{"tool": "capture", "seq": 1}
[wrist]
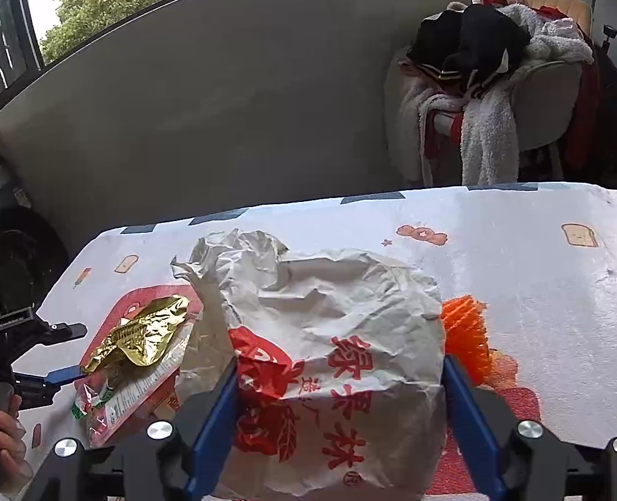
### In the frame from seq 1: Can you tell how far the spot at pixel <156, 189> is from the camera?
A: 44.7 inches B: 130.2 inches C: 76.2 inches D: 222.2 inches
A: 44.7 inches

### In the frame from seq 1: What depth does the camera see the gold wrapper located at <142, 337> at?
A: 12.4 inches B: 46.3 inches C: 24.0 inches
A: 12.4 inches

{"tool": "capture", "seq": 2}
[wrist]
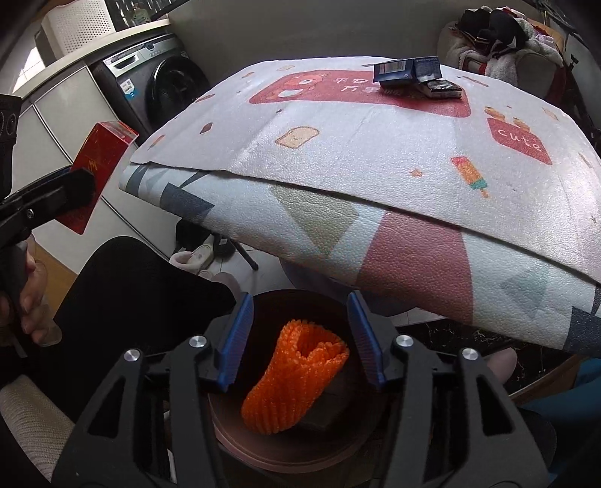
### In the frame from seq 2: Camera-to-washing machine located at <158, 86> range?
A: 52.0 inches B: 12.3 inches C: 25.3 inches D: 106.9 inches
C: 25.3 inches

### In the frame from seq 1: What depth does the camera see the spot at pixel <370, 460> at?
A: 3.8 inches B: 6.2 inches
A: 3.8 inches

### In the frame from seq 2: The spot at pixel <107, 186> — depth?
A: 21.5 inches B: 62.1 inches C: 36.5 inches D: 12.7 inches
A: 21.5 inches

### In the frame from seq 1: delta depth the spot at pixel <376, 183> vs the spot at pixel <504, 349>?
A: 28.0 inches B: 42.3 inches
B: 42.3 inches

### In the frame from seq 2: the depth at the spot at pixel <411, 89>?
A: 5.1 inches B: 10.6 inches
B: 10.6 inches

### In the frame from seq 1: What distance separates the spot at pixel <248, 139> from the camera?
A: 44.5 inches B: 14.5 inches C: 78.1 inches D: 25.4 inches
A: 44.5 inches

